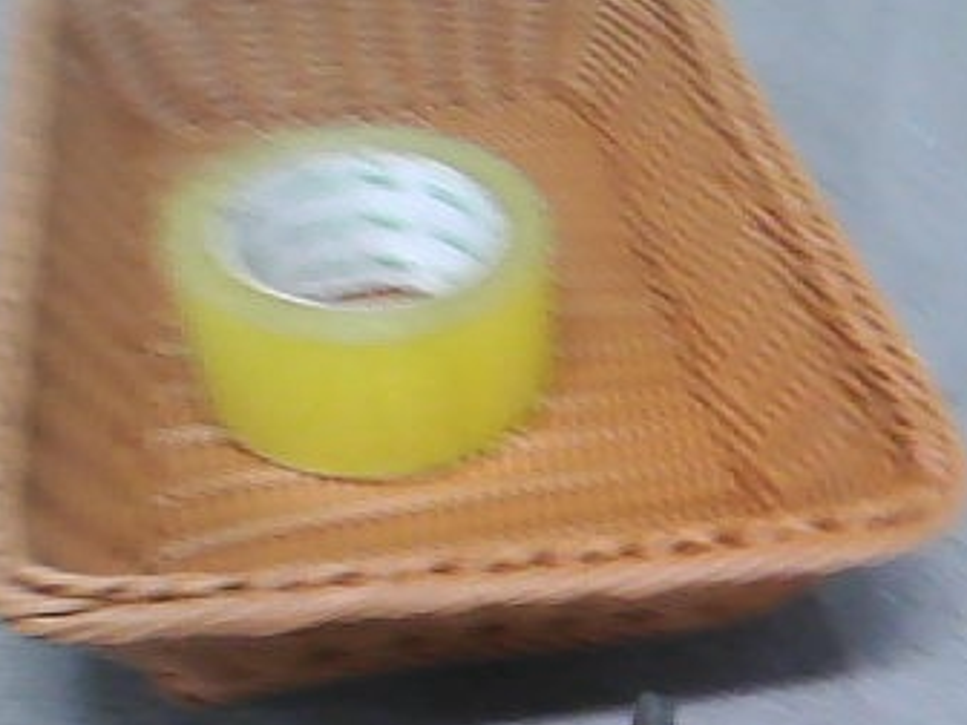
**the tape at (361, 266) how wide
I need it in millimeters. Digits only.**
103

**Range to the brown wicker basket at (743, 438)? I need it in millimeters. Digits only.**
427

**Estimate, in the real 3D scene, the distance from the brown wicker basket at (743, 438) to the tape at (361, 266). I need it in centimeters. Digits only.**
14.0

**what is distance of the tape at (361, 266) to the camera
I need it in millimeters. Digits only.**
462

